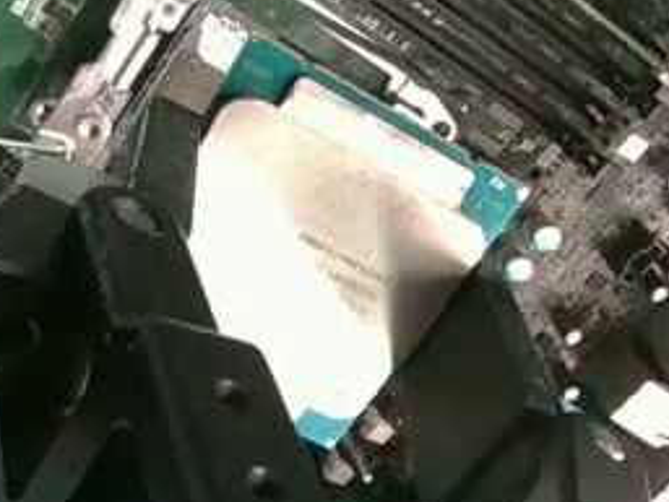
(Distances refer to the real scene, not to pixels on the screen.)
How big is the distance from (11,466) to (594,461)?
0.206ft

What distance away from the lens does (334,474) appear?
32.9 centimetres

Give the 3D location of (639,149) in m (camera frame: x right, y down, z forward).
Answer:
(0.082, -0.027, 0.287)

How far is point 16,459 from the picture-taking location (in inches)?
4.01

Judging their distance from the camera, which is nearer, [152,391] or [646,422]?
[152,391]

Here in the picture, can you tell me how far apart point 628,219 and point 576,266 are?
0.068ft

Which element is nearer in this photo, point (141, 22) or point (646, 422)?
point (141, 22)

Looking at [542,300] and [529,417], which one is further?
[542,300]

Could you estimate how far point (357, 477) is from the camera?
345 millimetres

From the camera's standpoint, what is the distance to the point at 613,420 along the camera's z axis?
1.040ft

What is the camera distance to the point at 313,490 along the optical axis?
0.081m

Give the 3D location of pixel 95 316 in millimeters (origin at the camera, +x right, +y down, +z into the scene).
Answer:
(-23, 6, 96)

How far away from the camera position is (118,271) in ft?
0.324

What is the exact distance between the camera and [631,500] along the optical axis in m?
0.112

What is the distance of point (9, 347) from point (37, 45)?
0.184 metres

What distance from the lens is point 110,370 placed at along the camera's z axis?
90mm

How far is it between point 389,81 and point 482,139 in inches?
1.33

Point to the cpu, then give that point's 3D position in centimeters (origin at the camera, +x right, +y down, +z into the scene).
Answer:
(331,240), at (-0.1, -0.1, 14.4)
